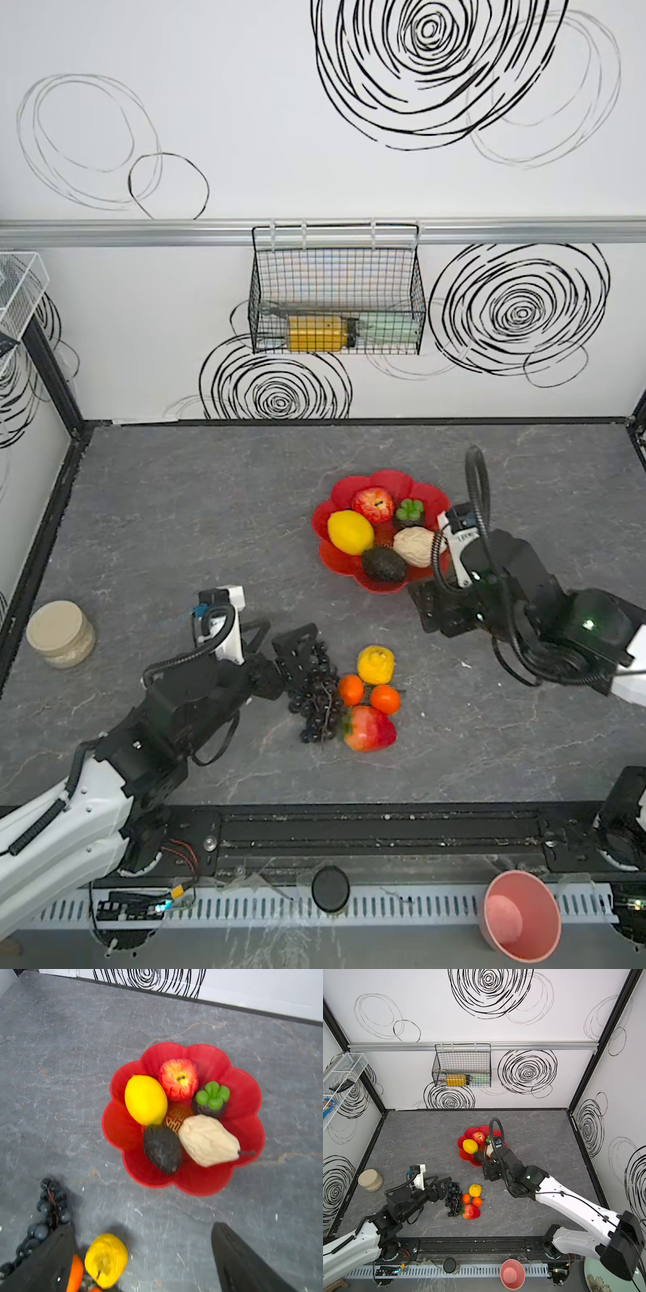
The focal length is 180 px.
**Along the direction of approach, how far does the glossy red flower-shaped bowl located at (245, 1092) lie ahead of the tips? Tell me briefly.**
Around 22.8 cm forward.

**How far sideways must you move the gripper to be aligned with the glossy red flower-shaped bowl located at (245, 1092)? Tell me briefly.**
My estimate is 17.4 cm right.

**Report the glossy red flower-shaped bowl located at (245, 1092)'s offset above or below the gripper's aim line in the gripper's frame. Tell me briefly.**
Looks like 0.4 cm up.

